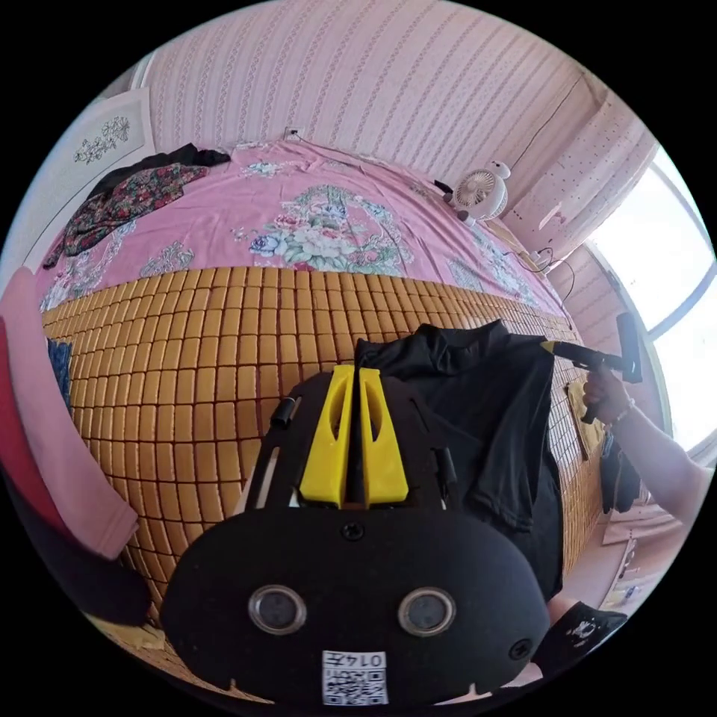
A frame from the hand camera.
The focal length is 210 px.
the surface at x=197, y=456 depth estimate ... 15 cm.
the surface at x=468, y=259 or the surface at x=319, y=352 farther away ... The surface at x=468, y=259.
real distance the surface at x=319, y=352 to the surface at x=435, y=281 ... 28 cm.
